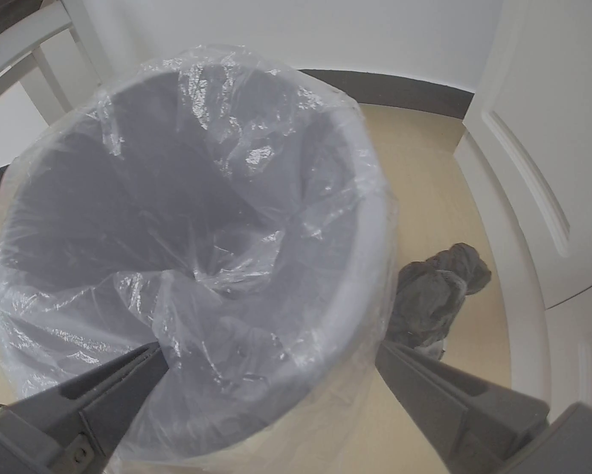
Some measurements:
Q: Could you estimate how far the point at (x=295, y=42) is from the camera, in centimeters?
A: About 45.4 cm.
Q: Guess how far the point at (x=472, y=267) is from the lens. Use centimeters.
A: About 14.3 cm.
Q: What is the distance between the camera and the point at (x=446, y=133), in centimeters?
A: About 51.2 cm.
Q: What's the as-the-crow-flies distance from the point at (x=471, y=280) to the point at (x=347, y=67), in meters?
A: About 0.602 m.
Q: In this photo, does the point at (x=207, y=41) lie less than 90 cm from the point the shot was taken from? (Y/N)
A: Y.
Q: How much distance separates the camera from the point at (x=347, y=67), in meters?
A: About 0.501 m.
